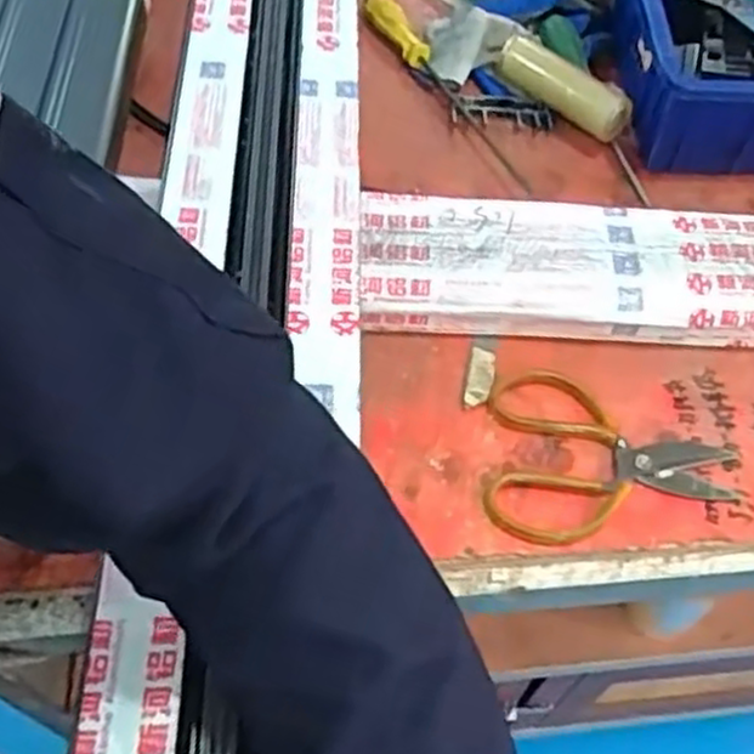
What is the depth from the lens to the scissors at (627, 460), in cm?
59.5
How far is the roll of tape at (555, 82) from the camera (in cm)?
77.8
